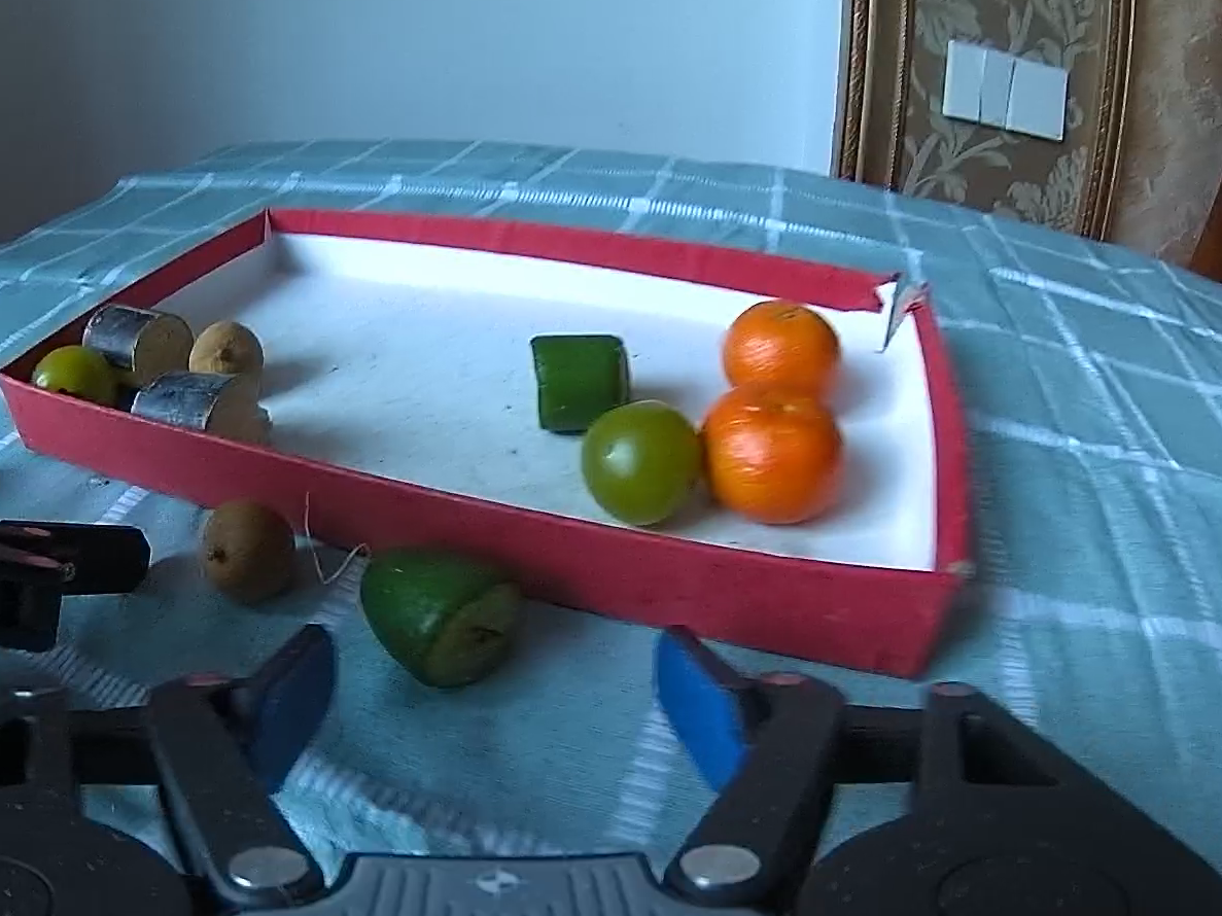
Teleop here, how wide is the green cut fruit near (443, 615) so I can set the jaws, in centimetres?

I'd put it at 3.6 centimetres.

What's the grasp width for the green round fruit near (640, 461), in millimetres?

I'd estimate 35 millimetres.

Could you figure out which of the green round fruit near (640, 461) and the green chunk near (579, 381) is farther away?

It's the green chunk.

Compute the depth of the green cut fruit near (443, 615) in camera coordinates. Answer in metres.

That's 0.162 metres.

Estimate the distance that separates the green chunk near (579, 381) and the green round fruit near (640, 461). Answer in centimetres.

I get 4.7 centimetres.

